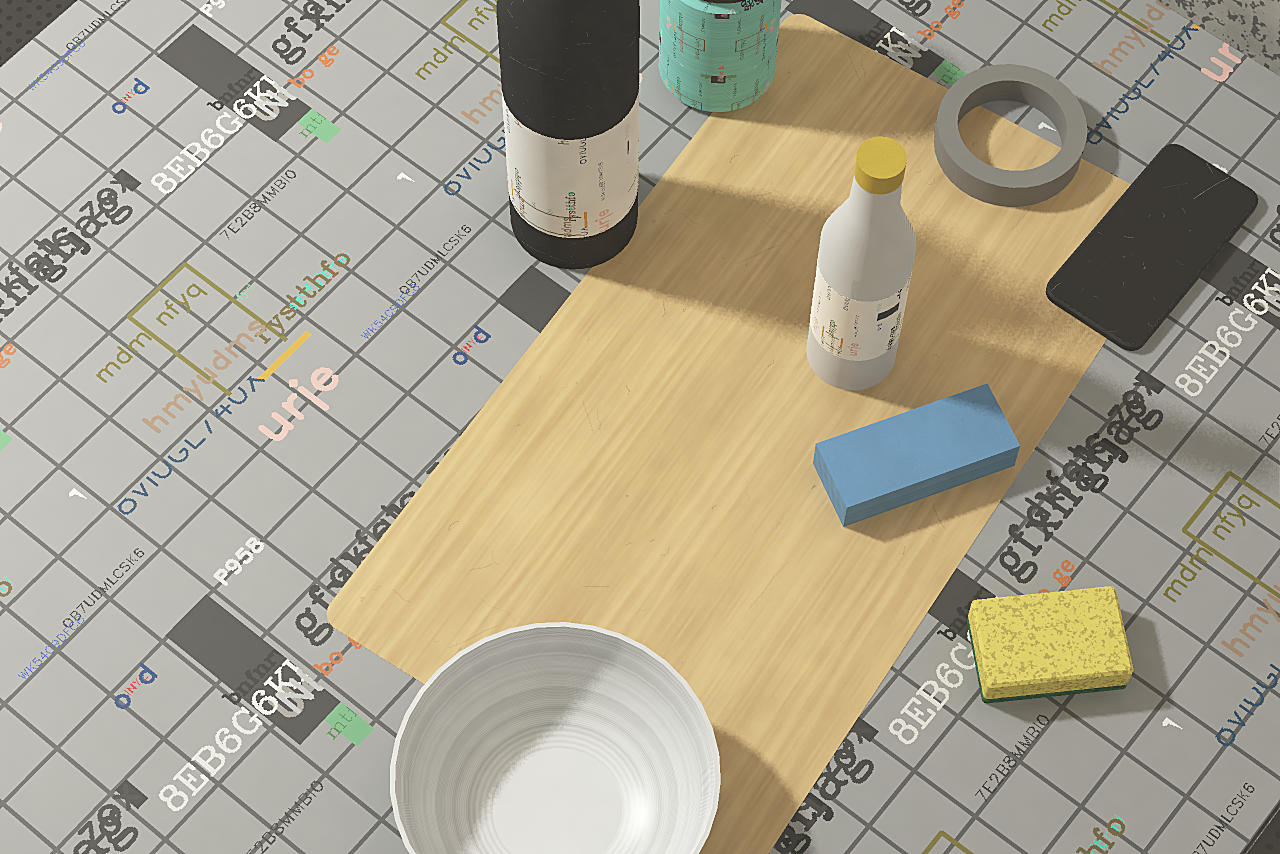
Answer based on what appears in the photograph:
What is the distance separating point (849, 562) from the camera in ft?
5.49

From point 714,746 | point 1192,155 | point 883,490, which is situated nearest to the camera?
point 714,746

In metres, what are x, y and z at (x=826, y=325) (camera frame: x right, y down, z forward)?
(0.120, -0.065, 1.675)

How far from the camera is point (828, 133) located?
1829mm

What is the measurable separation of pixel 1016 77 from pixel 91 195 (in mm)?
650

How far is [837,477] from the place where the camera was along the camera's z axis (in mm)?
1669

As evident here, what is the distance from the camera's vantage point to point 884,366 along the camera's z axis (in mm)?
1718

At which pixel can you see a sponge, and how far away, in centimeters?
(1049, 644), 161.5 centimeters

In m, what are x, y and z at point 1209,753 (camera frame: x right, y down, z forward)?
(0.353, 0.202, 1.612)

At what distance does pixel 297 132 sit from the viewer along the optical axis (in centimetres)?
182.7

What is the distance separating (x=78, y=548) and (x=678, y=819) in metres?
0.43

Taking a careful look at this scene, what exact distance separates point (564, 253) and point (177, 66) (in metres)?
0.33

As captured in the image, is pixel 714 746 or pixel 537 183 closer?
pixel 714 746

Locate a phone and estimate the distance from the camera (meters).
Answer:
(1151, 247), 1.777 meters

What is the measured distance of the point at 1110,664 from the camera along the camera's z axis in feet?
5.28

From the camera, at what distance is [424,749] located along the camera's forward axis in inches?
61.89

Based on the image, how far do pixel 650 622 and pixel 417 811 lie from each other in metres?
0.20

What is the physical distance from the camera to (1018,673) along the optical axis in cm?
160.6

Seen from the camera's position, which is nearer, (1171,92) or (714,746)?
(714,746)
